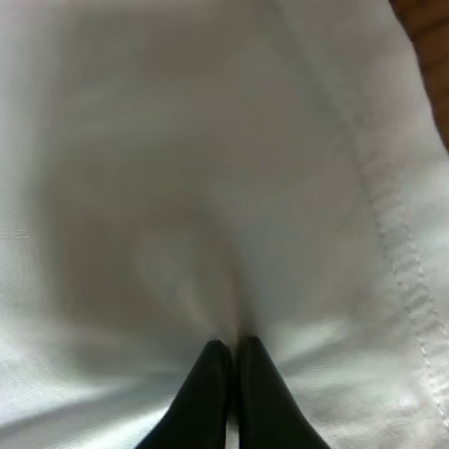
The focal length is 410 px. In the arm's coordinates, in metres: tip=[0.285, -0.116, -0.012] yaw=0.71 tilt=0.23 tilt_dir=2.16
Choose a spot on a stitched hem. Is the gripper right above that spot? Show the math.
Stitched hem: pixel (405, 287)
Spot straight below the gripper: (232, 365)
Error right in the image ≈ 0.040 m
Error up in the image ≈ 0.020 m
Image right, in the arm's axes = (cos(yaw), sin(yaw)) = (cos(0.71), sin(0.71)) = (0.758, 0.652)
Image up, in the arm's axes = (-sin(yaw), cos(yaw)) = (-0.652, 0.758)
Move = error right × image right + error up × image up = 0.040 × (0.758, 0.652) + 0.020 × (-0.652, 0.758) = (0.017, 0.041) m
Goal = tip + move = (0.285, -0.116) + (0.017, 0.041) = (0.302, -0.075) m
Length of the move = √(0.017² + 0.041²) = 0.044 m
Lined up (within 0.02 m)? 0.044 ≥ 0.02, so no
